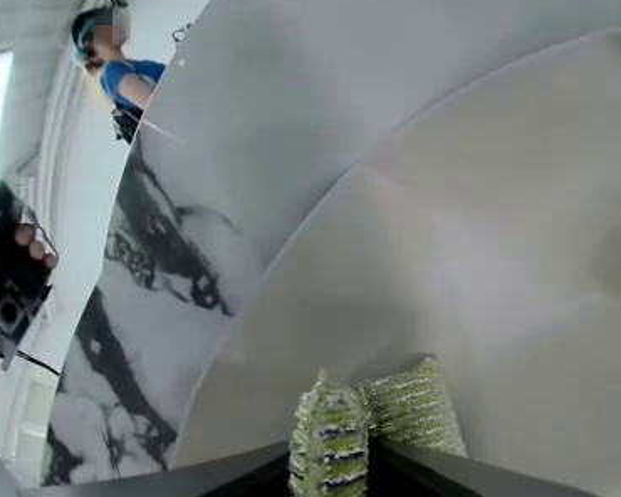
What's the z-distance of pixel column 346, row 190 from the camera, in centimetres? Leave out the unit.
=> 12.1
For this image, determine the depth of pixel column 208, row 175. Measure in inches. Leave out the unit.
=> 4.4
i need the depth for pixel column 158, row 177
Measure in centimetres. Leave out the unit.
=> 10.8
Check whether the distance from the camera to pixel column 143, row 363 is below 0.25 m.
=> yes
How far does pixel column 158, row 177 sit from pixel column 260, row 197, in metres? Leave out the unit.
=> 0.046
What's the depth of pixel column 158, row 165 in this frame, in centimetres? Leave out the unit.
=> 10.5
